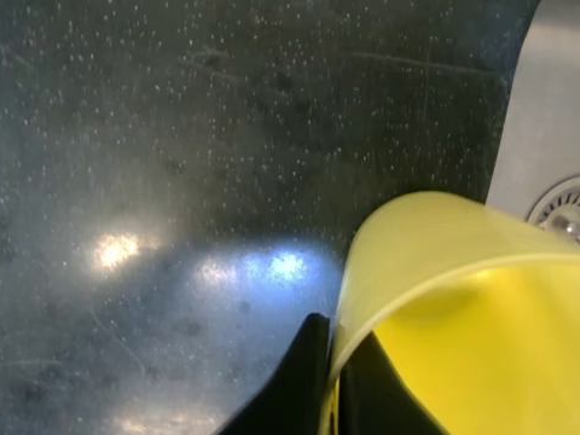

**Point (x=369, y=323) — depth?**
The camera is 2.9 in from point (x=369, y=323).

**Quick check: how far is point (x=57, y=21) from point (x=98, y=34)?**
That's roughly 0.5 in.

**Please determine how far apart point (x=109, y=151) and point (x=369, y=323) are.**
4.3 in

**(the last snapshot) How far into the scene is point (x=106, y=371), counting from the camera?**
Point (x=106, y=371) sits about 6.2 in away.

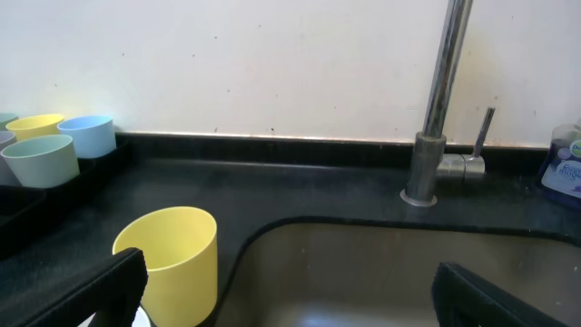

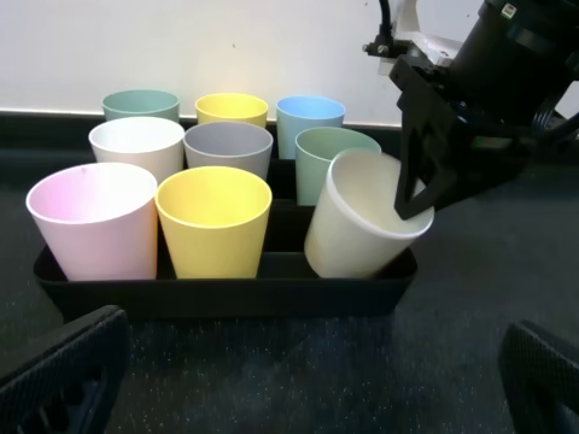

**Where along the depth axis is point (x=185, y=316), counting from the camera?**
Roughly 10.9 in.

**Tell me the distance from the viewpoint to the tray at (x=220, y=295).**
Its depth is about 10.4 in.

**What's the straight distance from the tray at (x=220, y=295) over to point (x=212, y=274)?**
It's about 0.8 in.

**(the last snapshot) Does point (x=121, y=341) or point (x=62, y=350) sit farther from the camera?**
Point (x=121, y=341) lies farther out.

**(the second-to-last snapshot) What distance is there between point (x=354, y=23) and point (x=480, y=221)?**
roughly 12.2 in

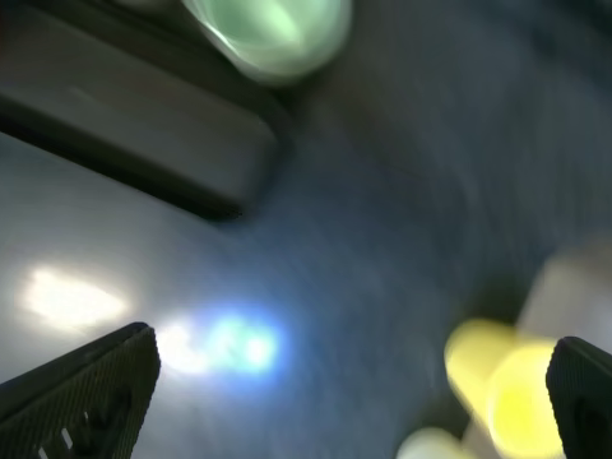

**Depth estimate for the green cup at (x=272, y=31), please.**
Approximately 11.6 in.

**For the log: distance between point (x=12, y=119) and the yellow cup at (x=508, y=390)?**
Best guess: 14.0 in.

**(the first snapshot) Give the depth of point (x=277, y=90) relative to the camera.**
I'd estimate 5.4 in.

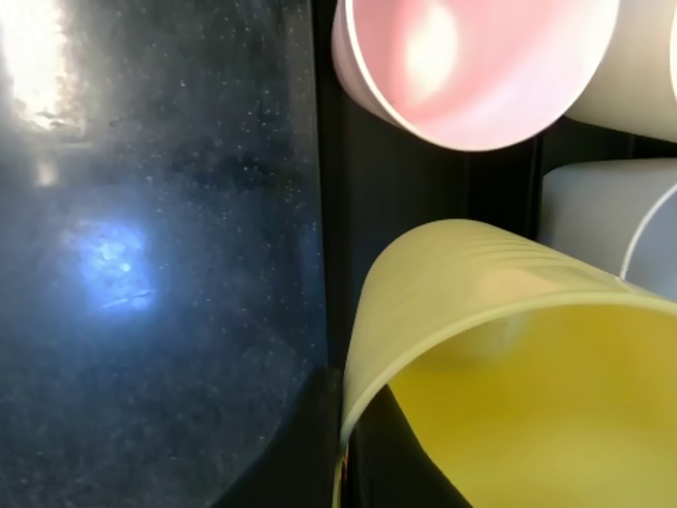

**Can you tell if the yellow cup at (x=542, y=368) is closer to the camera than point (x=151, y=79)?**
yes

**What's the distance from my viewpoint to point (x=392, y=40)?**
Estimated at 7.8 in.

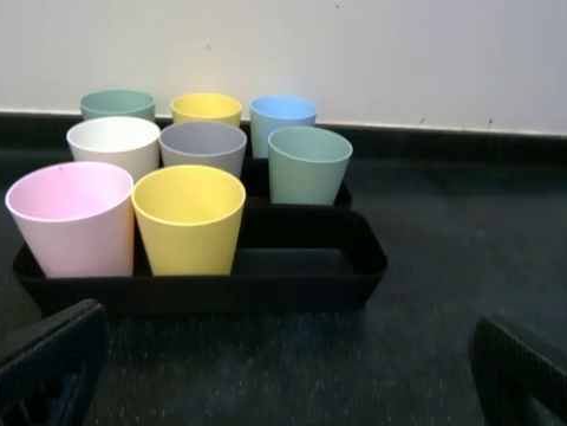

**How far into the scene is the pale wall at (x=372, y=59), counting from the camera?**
The camera is 18.2 in from the pale wall at (x=372, y=59).

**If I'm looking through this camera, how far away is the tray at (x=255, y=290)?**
I'd estimate 10.6 in.

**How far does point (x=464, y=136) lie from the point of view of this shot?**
Roughly 20.6 in from the viewpoint.

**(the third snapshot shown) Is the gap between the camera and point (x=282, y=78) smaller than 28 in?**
yes

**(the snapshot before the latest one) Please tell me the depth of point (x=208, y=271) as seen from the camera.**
That's 8.2 in.

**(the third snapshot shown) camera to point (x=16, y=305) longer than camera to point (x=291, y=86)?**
no

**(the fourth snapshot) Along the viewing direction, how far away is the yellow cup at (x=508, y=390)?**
Maybe 9.8 in.

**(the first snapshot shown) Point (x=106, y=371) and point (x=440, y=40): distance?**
Roughly 7.0 in in a straight line.

